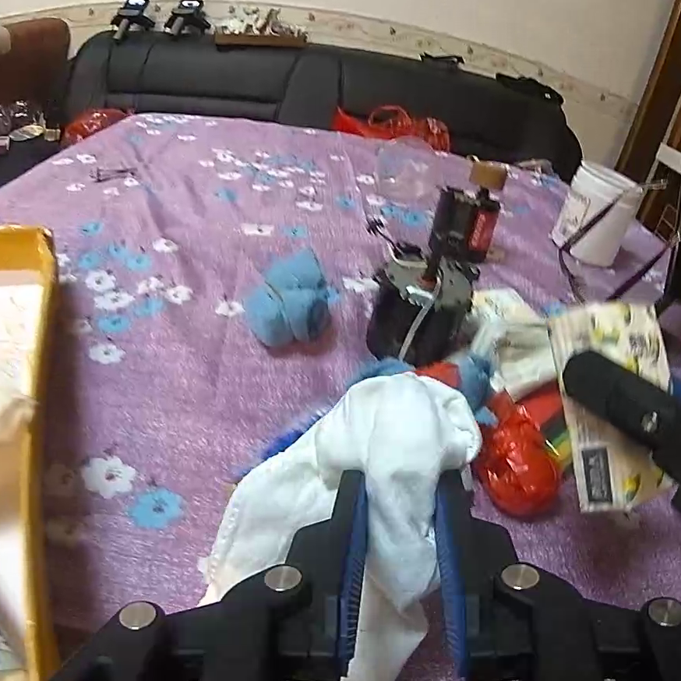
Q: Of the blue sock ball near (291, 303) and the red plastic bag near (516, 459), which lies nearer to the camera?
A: The red plastic bag.
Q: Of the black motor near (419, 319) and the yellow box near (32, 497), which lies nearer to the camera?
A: The yellow box.
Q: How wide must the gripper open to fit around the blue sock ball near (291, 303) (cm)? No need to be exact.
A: About 5 centimetres.
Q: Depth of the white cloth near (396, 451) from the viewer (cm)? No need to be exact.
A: About 11 centimetres.
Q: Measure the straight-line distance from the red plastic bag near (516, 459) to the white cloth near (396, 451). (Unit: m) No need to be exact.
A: About 0.12 metres.
